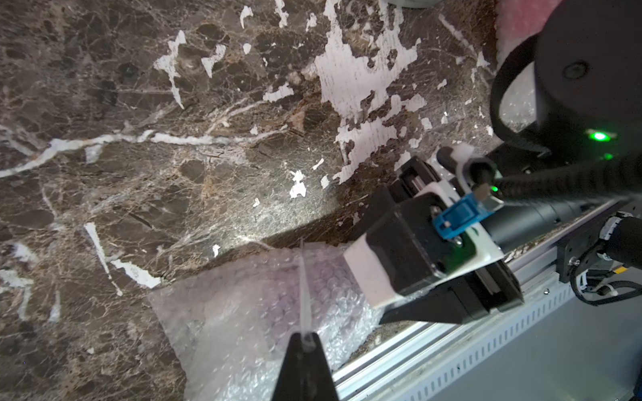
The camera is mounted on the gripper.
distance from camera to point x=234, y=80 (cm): 18.1
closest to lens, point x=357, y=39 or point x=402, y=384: point x=357, y=39
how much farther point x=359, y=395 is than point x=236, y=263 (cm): 10.6
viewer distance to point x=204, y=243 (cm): 20.3
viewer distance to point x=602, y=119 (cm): 9.3
